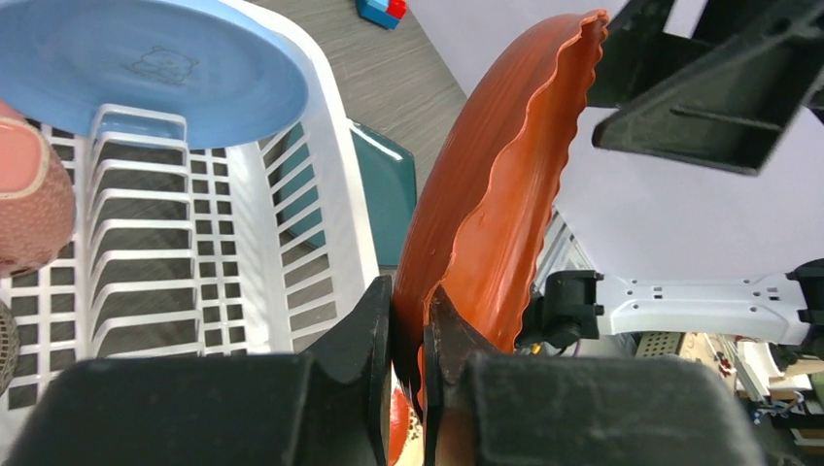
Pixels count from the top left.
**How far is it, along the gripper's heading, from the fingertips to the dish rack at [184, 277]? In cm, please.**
~10.0 centimeters.

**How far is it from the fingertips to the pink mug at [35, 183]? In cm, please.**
~22.2 centimeters.

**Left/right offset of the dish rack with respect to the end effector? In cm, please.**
Left 17.2 centimeters.

